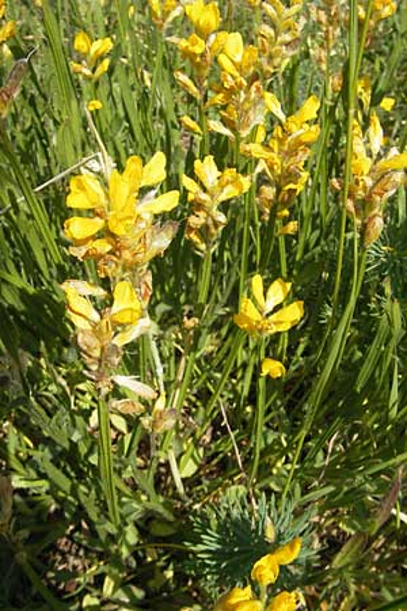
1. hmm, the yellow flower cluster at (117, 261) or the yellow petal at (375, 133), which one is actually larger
the yellow flower cluster
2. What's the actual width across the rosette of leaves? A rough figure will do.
47 millimeters
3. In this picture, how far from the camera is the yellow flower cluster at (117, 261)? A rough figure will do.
293 millimeters
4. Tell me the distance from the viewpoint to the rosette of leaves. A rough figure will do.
362 millimeters
